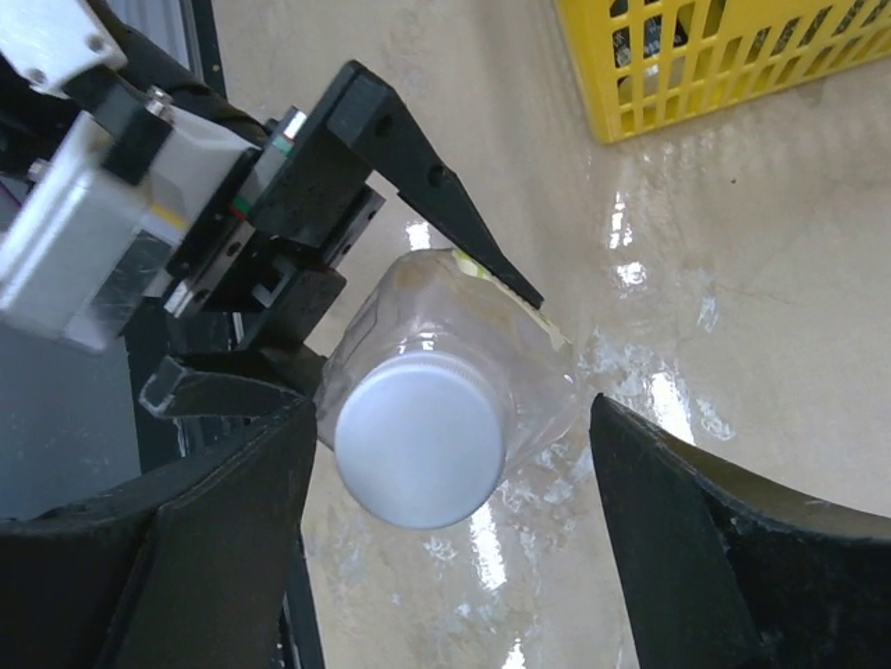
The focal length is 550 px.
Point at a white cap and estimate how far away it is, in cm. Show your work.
Position in the image: (419, 435)
Edge pixels: (419, 351), (419, 528)
Size in pixels = 528 - 351 = 177 px
Physical size ≈ 4.1 cm
Distance from the camera = focal length * physical size / size in pixels = 550 * 4.1 / 177 = 12.7 cm
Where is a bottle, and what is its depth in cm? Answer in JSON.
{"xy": [447, 386], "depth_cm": 12.2}
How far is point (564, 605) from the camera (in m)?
0.385
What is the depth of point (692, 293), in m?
0.385
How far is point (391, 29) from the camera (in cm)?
47.7
